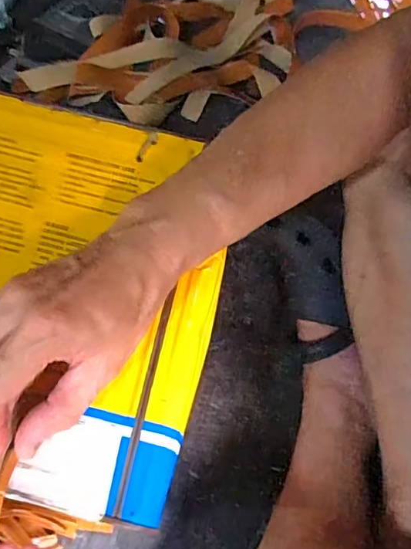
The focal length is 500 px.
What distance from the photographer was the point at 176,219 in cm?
29.4

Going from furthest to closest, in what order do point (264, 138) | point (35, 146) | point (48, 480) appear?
point (35, 146) → point (264, 138) → point (48, 480)

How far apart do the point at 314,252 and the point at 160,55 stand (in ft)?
1.126

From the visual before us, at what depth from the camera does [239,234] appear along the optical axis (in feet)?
1.043

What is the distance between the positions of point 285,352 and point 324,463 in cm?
11.3

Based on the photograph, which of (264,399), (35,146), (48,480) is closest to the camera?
(48,480)

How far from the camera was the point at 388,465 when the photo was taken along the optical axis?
45.9cm

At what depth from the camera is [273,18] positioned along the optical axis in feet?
2.380

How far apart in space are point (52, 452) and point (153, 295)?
0.105 metres

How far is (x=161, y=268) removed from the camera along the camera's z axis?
0.285 m

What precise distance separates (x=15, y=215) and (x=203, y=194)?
0.133 metres

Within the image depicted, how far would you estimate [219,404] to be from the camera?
522 millimetres

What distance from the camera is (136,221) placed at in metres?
0.294

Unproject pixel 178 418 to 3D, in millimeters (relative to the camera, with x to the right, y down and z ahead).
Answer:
(-17, 84, 300)

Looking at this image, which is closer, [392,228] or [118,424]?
[118,424]

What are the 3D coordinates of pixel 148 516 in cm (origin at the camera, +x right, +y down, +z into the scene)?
(-3.1, 12.9, 27.2)

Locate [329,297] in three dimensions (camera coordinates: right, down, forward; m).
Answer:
(0.121, 0.022, 0.515)

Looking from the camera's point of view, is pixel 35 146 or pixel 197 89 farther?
pixel 197 89

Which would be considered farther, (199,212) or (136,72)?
(136,72)

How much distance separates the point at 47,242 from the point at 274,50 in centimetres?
53.2

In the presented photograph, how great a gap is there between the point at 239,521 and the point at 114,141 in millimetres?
360

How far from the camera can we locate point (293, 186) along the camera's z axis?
0.327m

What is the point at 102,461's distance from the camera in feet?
0.913
